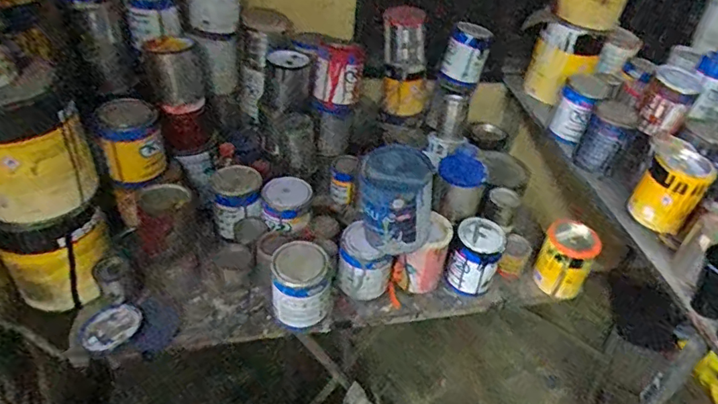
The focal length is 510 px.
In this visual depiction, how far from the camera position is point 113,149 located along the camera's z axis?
3.180 ft

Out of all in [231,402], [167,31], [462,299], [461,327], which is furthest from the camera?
[461,327]

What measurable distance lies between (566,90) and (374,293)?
64.7 cm

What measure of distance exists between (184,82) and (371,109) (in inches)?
20.63

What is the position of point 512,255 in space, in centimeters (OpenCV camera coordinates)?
(34.6, 12.0, 112.7)

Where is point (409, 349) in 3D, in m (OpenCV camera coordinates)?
(0.186, 0.532, 1.849)

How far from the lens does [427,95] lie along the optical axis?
1.366 metres

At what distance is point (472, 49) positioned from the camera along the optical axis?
1.291 meters

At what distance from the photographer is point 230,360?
1.430m

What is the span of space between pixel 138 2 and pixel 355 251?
0.658 metres

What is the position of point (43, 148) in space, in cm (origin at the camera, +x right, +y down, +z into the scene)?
(-47.2, -8.1, 81.9)

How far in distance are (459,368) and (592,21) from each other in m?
1.235

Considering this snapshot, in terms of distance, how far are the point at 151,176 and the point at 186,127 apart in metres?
0.146

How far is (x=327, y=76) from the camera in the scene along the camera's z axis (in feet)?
3.848

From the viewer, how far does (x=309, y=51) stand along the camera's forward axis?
1.211m

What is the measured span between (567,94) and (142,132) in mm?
913

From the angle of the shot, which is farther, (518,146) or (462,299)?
(518,146)

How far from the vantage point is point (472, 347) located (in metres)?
1.863

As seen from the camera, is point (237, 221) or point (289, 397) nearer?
point (237, 221)

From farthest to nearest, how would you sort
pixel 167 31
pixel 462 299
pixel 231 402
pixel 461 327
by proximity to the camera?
pixel 461 327 → pixel 231 402 → pixel 167 31 → pixel 462 299

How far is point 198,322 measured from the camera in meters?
1.006

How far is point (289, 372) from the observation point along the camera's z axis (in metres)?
1.456

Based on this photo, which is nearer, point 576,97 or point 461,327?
point 576,97
